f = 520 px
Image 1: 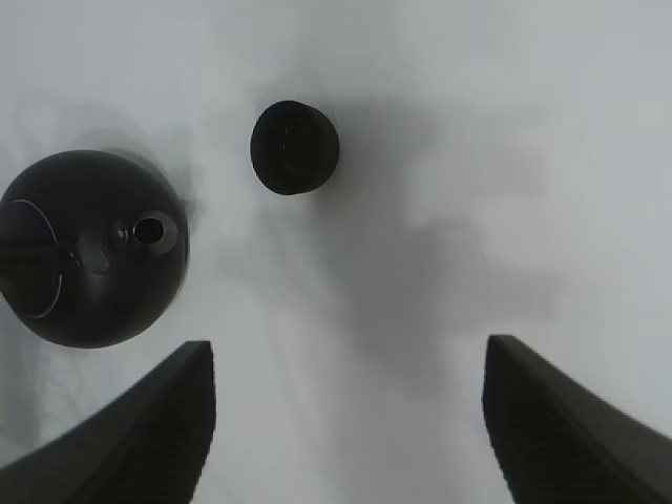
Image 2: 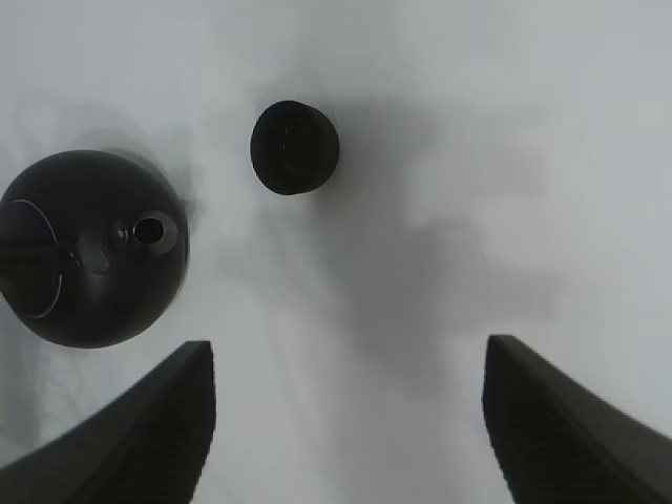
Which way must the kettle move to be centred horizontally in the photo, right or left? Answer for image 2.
right
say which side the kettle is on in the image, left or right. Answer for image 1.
left
